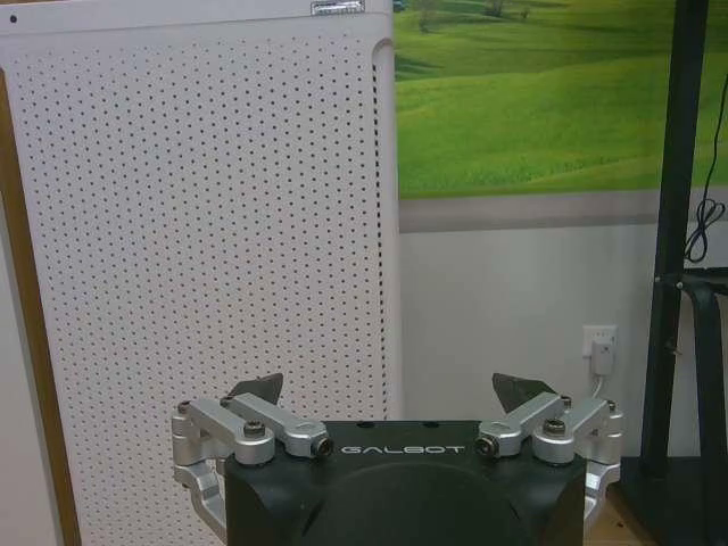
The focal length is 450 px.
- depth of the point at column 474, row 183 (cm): 111
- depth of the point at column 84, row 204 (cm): 65
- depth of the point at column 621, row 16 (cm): 102
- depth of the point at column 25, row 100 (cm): 63
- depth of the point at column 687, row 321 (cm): 113
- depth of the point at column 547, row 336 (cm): 117
